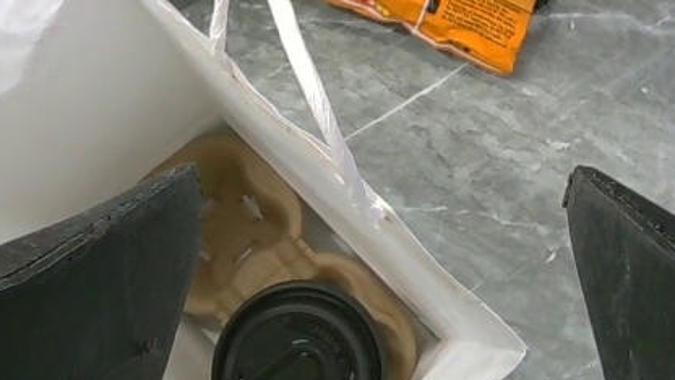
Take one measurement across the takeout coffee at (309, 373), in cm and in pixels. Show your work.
True span ≈ 8.6 cm
Opposite edges: (211, 373), (386, 373)
Span in pixels = 386 - 211 = 175 px
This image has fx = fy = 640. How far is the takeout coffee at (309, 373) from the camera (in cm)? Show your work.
Depth = focal length * true span / span in pixels = 640 * 8.6 / 175 = 31.5 cm
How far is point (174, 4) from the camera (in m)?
0.502
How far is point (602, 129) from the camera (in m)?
0.495
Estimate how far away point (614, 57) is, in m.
0.514
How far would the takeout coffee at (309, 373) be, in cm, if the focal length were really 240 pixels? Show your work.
Depth = focal length * true span / span in pixels = 240 * 8.6 / 175 = 11.8 cm
